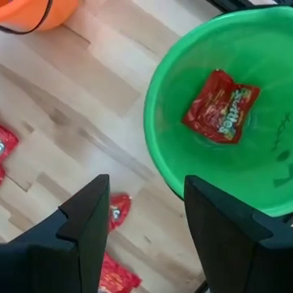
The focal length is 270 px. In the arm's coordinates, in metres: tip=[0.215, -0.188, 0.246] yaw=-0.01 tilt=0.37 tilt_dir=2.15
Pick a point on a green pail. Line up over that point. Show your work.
Green pail: at (256, 106)
Spot straight below the gripper: (171, 156)
Gap right in the picture ≈ 0.097 m
Gap up in the picture ≈ 0.054 m
Picture right, in the arm's axes = (cos(yaw), sin(yaw)) = (cos(-0.01), sin(-0.01)) = (1.000, -0.010)
Picture up, in the arm's axes = (-sin(yaw), cos(yaw)) = (0.010, 1.000)
Move = gap right × picture right + gap up × picture up = 0.097 × (1.000, -0.010) + 0.054 × (0.010, 1.000) = (0.098, 0.053) m
Target = tip + move = (0.215, -0.188) + (0.098, 0.053) = (0.313, -0.135) m
Distance to move = √(0.098² + 0.053²) = 0.111 m
Lined up before the move (within 0.02 m)? 0.111 ≥ 0.02, so no
